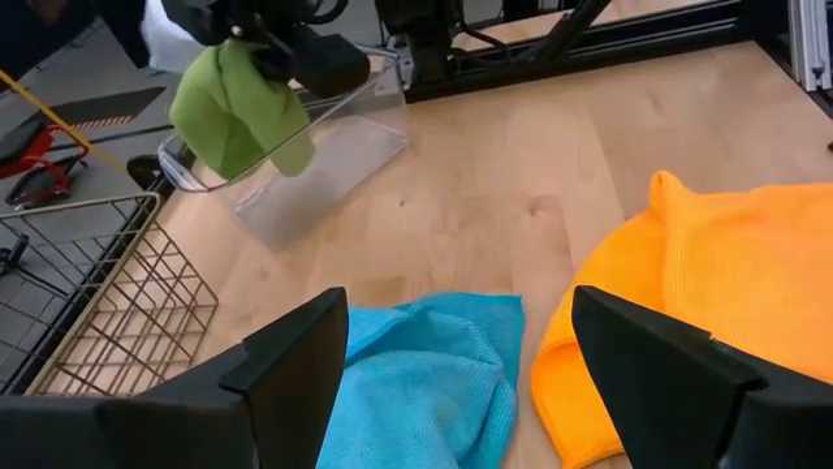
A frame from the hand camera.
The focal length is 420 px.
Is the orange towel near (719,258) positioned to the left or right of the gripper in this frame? To grasp the orange towel near (719,258), the jaws have to slide right.
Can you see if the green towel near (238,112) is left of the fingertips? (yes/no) yes
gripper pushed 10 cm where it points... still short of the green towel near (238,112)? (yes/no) yes
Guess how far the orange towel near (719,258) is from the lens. Relative to the camera, the orange towel near (719,258) sits at a depth of 25.5 cm.
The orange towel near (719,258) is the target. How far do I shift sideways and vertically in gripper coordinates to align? The alignment correction needed for the orange towel near (719,258) in the tool frame is 17.2 cm right and 4.3 cm down.
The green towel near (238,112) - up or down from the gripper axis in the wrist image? In the wrist camera frame, the gripper points at the green towel near (238,112) by going up.
